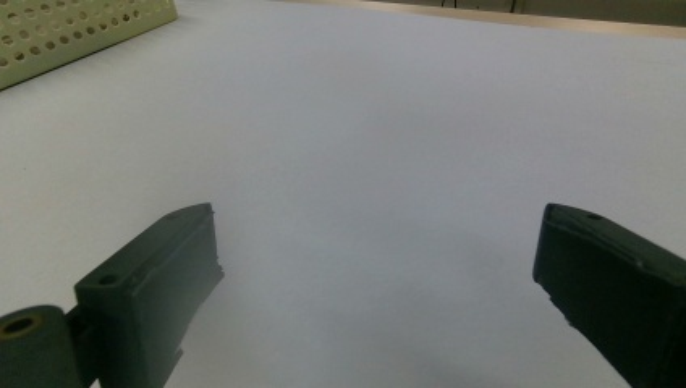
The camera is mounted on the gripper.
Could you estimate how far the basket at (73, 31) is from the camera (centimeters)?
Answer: 37.1 cm
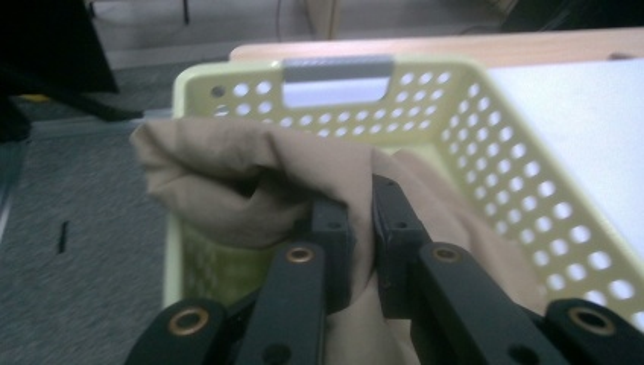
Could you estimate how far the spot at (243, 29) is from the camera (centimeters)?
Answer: 149.9 cm
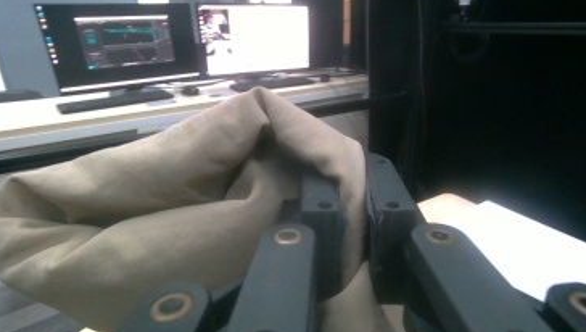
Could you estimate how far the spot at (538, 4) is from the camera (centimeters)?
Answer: 114.9 cm
